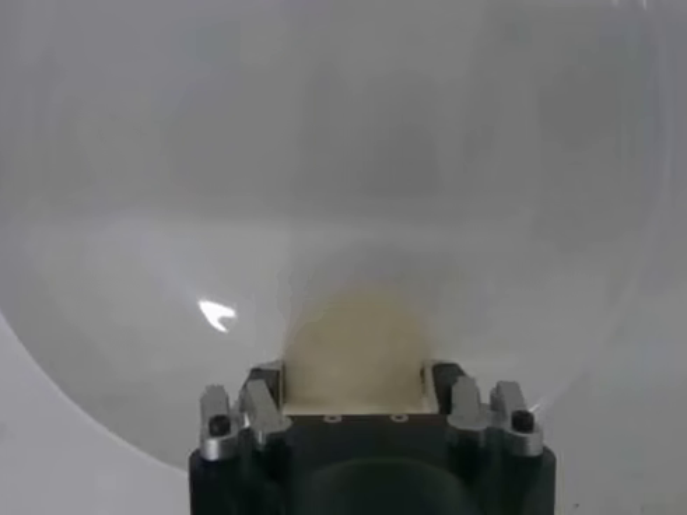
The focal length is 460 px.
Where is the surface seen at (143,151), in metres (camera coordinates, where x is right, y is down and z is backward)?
(-0.092, -0.048, -0.209)

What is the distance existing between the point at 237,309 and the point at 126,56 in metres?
0.125

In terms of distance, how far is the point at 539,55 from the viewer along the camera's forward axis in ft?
0.712

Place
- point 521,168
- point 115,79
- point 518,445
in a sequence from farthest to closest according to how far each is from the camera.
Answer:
point 521,168
point 115,79
point 518,445

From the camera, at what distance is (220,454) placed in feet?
0.458

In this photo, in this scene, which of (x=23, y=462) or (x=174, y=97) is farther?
(x=23, y=462)

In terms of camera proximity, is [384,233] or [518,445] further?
[384,233]

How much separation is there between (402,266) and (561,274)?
0.083 meters

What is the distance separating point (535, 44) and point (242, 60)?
13.5 cm

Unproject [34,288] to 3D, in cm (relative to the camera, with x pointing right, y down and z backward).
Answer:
(-14.1, 1.4, -20.6)

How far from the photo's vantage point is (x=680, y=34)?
0.746 ft

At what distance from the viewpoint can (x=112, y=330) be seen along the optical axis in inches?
8.57

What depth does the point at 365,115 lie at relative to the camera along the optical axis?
217mm

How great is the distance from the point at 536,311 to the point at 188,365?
0.586ft

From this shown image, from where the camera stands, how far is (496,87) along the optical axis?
21.9cm

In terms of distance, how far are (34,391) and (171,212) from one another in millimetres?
117

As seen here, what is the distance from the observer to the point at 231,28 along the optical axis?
0.670ft

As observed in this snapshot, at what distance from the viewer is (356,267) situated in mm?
229

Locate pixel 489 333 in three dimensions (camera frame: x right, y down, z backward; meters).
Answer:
(0.075, 0.039, -0.238)

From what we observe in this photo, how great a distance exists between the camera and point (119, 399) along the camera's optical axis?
216 millimetres

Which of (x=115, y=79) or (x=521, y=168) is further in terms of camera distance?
(x=521, y=168)

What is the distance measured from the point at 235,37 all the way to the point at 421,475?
0.624ft

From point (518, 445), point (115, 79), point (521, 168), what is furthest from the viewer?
point (521, 168)
